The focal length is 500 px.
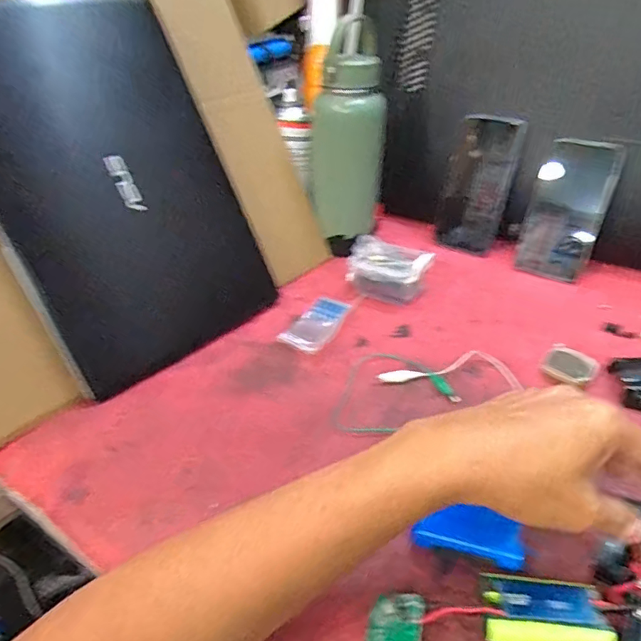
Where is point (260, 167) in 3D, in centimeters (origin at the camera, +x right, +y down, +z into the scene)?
(-6.9, -17.5, 57.4)

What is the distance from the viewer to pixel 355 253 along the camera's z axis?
0.580 m

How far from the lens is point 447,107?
0.668 m

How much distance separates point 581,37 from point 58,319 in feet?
2.039

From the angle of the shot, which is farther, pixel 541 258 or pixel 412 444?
pixel 541 258

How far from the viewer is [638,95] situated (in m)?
0.543

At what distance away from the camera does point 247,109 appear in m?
0.553

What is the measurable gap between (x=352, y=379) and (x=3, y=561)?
503mm

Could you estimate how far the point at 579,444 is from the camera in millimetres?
250

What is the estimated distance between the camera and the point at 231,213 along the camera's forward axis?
1.803ft

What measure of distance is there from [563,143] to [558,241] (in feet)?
0.376

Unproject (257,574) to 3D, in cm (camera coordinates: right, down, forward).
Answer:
(-2.9, 11.8, 23.5)

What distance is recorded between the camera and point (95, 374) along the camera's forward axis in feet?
1.615

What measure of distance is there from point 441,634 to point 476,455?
4.77 inches

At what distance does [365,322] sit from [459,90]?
351 millimetres

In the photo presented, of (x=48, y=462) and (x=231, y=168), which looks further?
(x=231, y=168)

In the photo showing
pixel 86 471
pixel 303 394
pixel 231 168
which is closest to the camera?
pixel 86 471

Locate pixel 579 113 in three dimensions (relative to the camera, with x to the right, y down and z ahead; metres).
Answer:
(0.299, -0.239, 0.581)

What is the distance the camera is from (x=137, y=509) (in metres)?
0.359

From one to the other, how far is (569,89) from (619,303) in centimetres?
25.2

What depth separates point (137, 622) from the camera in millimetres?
224

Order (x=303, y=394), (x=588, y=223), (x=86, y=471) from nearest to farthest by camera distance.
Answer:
(x=86, y=471), (x=303, y=394), (x=588, y=223)

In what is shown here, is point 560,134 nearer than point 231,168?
No
